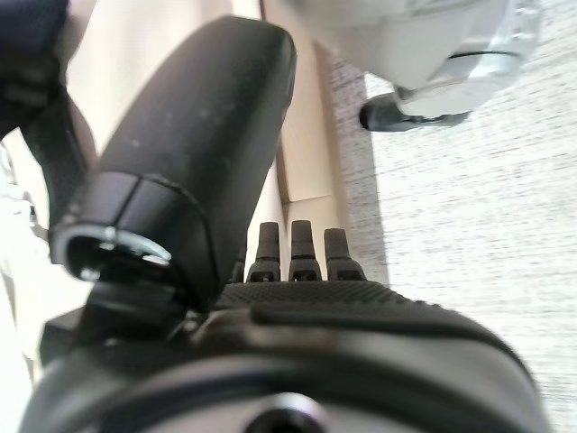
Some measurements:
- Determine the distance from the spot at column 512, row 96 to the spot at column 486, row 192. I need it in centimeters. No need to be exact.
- ~20 cm
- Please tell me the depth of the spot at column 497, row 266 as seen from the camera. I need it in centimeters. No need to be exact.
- ~63 cm
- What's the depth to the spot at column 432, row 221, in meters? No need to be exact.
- ~0.67 m
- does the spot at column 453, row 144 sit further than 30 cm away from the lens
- Yes
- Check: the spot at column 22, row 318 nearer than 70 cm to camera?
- Yes
